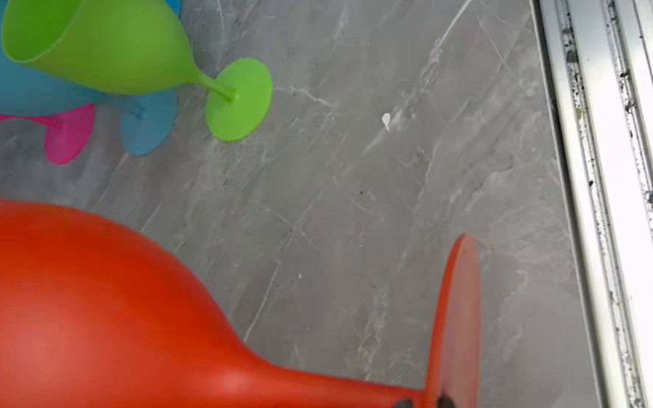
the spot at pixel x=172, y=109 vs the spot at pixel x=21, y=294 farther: The spot at pixel x=172, y=109.
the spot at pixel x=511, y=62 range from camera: 32.8 cm.
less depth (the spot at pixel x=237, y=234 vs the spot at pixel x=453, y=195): The spot at pixel x=453, y=195.
